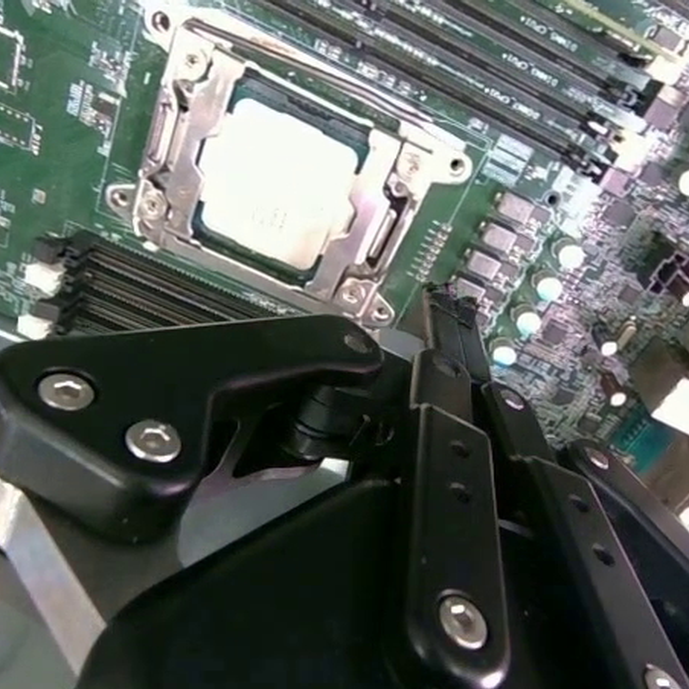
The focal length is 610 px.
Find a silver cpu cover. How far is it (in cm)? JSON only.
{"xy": [246, 189], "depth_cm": 18.5}
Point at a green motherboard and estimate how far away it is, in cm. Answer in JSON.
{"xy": [621, 128], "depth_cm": 16.6}
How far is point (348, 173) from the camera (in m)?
0.181
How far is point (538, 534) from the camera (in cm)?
8.9
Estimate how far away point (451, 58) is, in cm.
16.9
